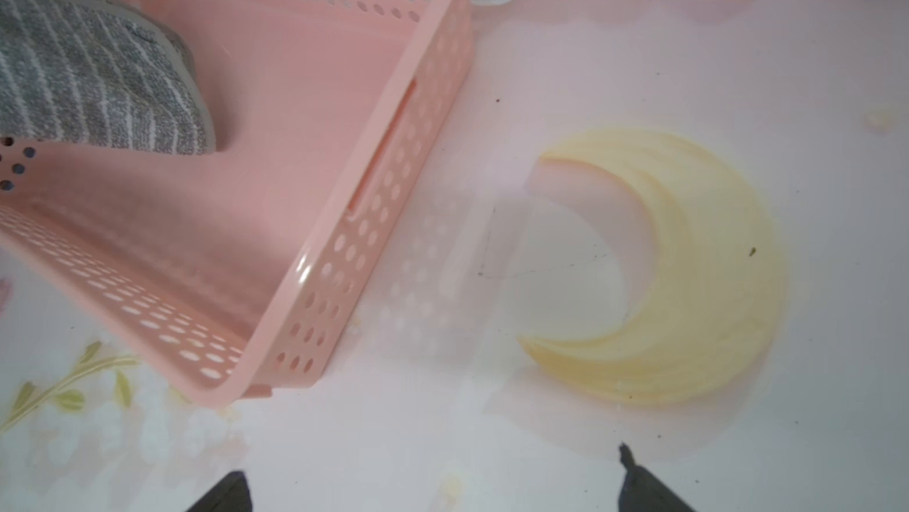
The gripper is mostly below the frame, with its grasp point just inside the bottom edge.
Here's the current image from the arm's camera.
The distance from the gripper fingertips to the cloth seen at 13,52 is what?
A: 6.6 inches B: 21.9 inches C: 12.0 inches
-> C
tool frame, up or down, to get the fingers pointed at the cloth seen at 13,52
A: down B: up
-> B
